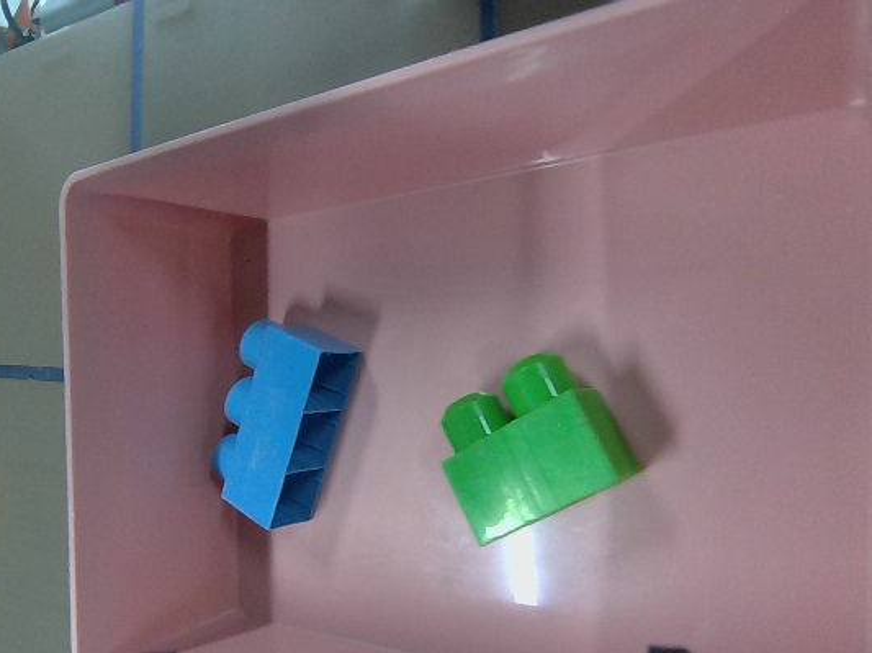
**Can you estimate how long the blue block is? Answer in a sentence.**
The longest visible dimension of the blue block is 10.1cm.

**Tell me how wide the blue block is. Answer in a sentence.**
A grasp on the blue block requires a jaw opening of about 6.0cm.

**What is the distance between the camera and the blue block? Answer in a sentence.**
Judging by eye, the blue block is 37.1cm from the camera.

